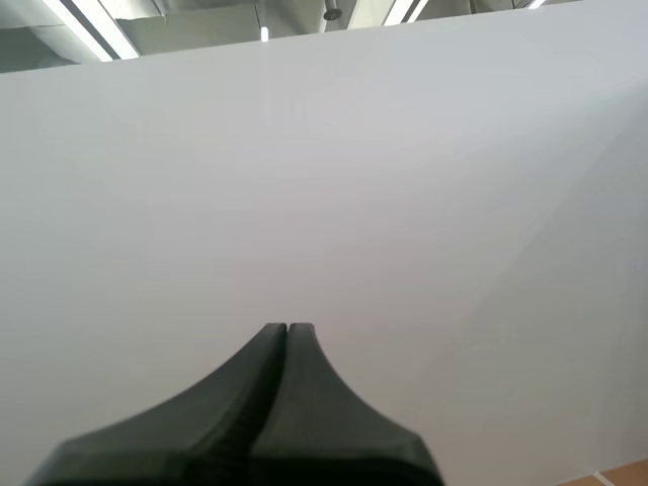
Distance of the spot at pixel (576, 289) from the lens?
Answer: roughly 25.9 in
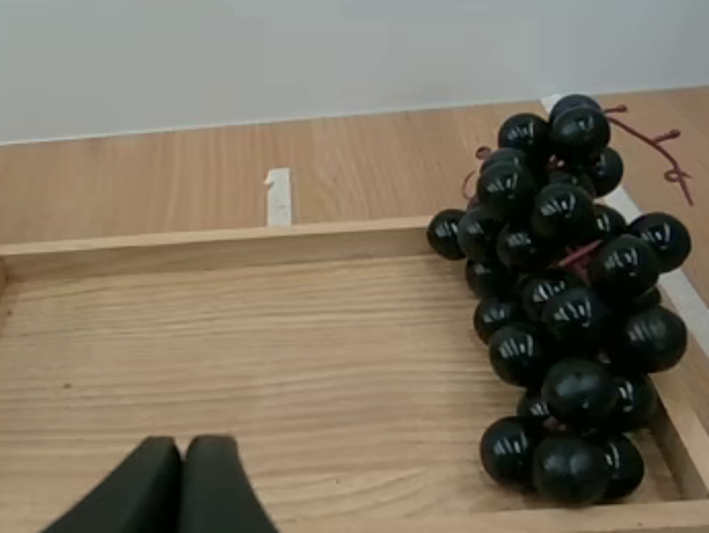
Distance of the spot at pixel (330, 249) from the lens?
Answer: roughly 13.6 in
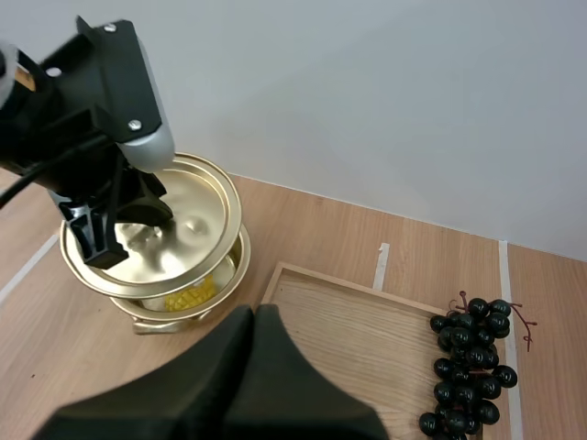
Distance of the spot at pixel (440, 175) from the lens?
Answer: roughly 18.1 in
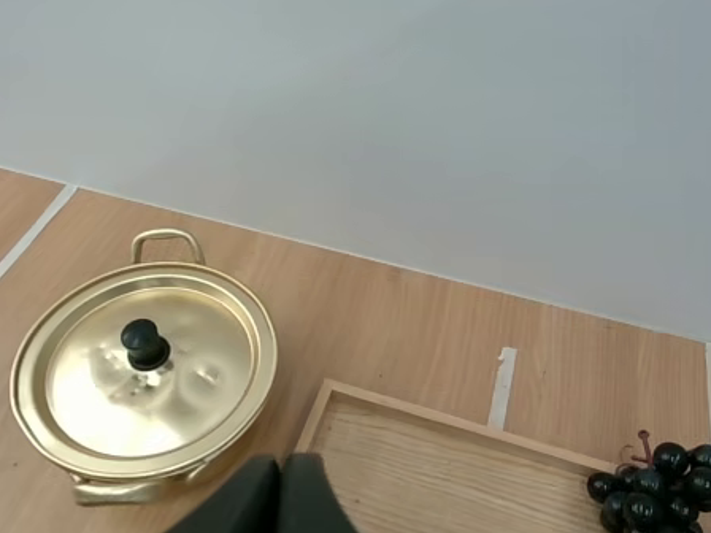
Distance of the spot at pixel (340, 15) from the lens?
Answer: roughly 16.0 in
